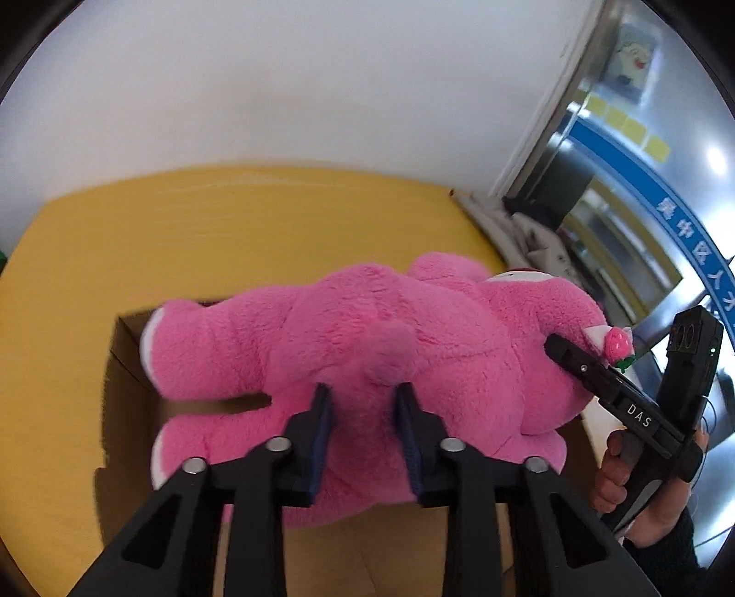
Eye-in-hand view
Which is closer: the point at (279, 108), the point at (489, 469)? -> the point at (489, 469)
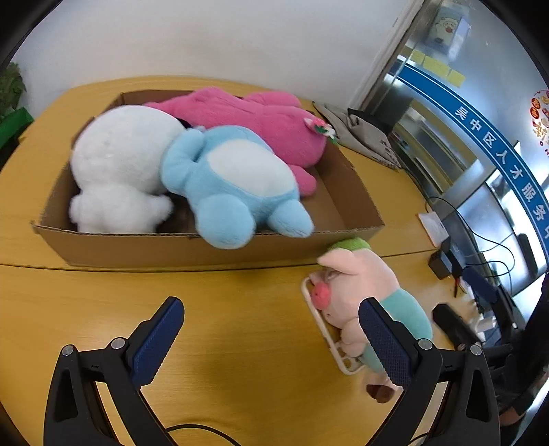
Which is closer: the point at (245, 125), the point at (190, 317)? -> the point at (190, 317)
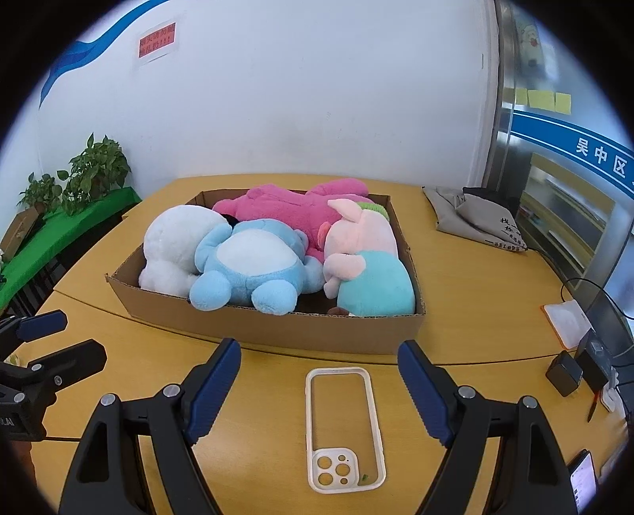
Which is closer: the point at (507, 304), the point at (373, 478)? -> the point at (373, 478)
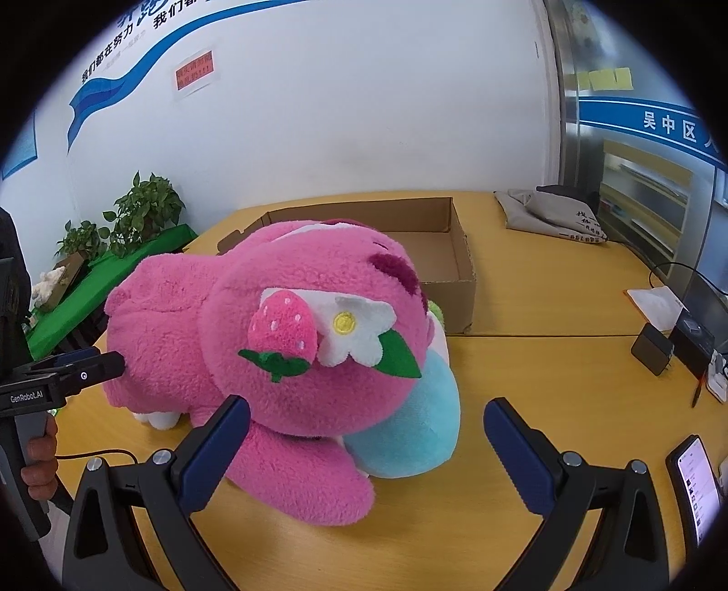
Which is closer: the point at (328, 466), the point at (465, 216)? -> the point at (328, 466)
